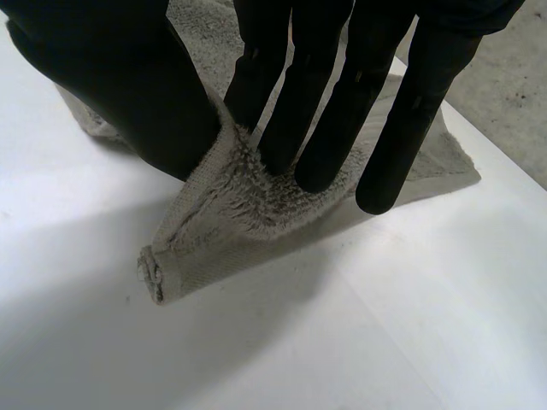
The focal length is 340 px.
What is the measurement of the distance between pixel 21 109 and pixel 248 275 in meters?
0.12

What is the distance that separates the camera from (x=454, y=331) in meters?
0.19

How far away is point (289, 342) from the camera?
0.449ft

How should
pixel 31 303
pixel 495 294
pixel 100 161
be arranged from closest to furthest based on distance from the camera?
pixel 31 303, pixel 100 161, pixel 495 294

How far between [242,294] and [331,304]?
1.84 inches

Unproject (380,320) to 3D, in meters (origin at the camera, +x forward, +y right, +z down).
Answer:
(0.170, 0.056, 0.060)

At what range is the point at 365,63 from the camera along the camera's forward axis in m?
0.12

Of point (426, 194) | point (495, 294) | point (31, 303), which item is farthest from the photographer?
point (426, 194)

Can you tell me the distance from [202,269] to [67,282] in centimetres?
4.7

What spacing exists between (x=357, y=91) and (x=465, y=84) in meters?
0.58

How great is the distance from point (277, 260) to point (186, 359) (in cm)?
6.2

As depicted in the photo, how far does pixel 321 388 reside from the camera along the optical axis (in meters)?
0.13

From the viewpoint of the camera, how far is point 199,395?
109mm

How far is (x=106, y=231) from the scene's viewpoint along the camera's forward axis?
0.13m

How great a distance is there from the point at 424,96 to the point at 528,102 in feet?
1.85

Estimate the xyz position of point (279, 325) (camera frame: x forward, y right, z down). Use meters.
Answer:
(0.139, 0.004, 0.051)

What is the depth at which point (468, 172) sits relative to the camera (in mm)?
383

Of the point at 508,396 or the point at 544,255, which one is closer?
the point at 508,396

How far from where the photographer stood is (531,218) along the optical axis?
0.40 meters

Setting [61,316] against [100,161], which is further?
[100,161]

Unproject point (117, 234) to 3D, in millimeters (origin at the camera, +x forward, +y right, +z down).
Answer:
(131, -60, 13)

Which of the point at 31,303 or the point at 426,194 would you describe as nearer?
the point at 31,303

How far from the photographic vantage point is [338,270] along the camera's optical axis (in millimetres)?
178
